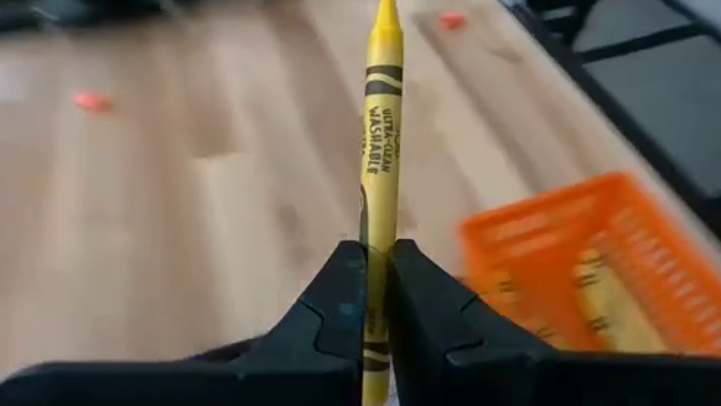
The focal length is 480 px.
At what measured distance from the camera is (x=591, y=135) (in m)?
0.376

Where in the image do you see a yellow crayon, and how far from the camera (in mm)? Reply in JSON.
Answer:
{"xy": [378, 137], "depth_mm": 101}

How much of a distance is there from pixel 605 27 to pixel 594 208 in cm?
160.9

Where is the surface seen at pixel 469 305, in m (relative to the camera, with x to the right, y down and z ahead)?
(0.017, 0.016, 0.076)

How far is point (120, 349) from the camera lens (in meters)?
0.269

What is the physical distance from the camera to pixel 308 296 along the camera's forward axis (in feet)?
0.253

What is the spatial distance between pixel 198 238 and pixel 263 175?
0.065 metres

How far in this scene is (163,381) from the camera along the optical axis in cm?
3.4

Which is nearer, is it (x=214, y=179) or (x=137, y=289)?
(x=137, y=289)

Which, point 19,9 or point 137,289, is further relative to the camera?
point 19,9

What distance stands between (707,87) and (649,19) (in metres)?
0.338

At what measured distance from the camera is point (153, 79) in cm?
38.8

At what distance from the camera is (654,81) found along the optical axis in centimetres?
147.8

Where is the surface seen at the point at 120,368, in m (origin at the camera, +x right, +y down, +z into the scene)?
(-0.018, 0.012, 0.035)

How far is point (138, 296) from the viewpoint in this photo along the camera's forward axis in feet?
0.940

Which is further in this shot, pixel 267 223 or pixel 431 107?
pixel 431 107

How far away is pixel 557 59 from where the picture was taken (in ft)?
1.382

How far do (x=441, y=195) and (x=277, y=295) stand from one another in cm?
13.3
